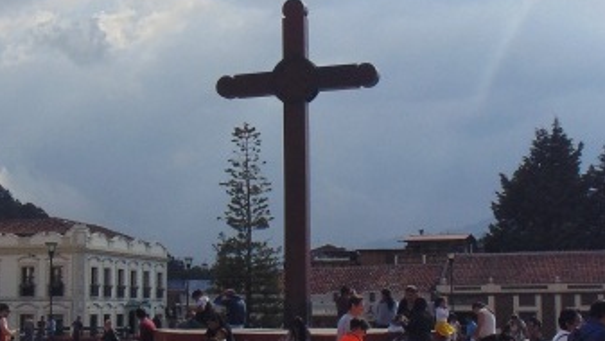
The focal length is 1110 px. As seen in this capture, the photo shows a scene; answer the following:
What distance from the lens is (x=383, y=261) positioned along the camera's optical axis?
6935 cm

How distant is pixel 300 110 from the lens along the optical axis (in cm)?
1570

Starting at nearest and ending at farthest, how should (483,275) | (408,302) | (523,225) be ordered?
(408,302)
(483,275)
(523,225)

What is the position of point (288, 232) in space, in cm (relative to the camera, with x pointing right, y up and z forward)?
(-20, -86, 1559)

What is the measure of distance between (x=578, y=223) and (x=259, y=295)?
28.4 m

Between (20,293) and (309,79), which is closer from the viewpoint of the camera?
(309,79)

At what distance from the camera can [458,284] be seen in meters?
56.8

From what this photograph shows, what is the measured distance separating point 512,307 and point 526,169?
62.0ft

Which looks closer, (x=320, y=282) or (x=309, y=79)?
(x=309, y=79)

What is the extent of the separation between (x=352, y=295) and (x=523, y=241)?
5968cm

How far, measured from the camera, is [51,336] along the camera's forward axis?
146 ft

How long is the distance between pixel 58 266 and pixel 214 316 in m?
51.9

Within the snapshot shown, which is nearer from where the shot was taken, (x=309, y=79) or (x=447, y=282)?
(x=309, y=79)

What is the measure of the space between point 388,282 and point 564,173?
1977 centimetres

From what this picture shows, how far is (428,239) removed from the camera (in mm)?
71782

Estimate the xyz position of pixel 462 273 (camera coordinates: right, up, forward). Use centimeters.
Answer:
(816, -527, 5743)

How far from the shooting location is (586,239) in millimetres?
68863

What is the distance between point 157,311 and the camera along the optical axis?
73.6 metres

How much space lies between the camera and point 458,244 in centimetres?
7267

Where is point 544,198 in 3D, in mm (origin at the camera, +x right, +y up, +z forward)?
(15142, -1730, 70212)

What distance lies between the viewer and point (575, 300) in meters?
54.4

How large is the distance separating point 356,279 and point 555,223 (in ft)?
58.4

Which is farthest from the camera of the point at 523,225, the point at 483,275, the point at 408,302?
the point at 523,225
